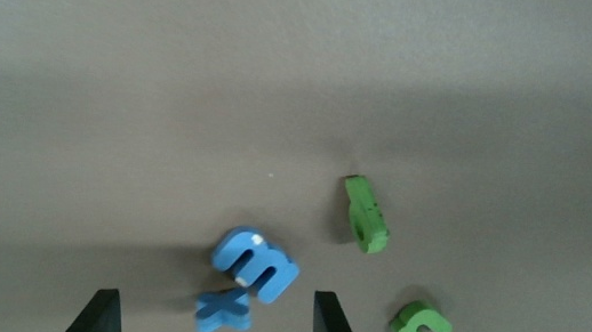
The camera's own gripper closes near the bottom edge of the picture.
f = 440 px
Prompt: To grab the green stick-shaped letter, do I steer left or right?
Response: Right, that's it.

Prompt: How far does the hand have to reach forward to get level with the green stick-shaped letter? I need it in inches. Roughly is fine.
Response: 1 in from the fingertips.

Prompt: Wrist camera view: which way, up or down, to aim the gripper at the green stick-shaped letter?
Response: Camera frame says up.

